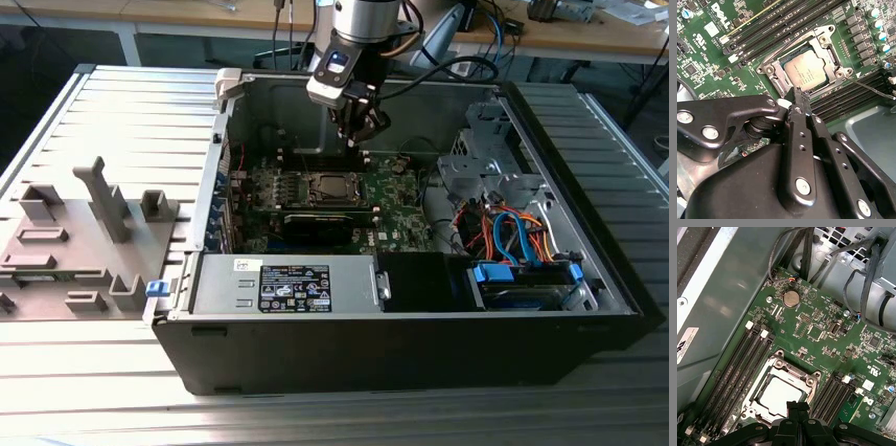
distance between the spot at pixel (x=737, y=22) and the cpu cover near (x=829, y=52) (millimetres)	107
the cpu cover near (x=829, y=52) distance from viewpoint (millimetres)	205
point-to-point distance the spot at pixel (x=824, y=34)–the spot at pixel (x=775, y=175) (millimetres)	173
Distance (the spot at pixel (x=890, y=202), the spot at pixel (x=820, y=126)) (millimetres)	56
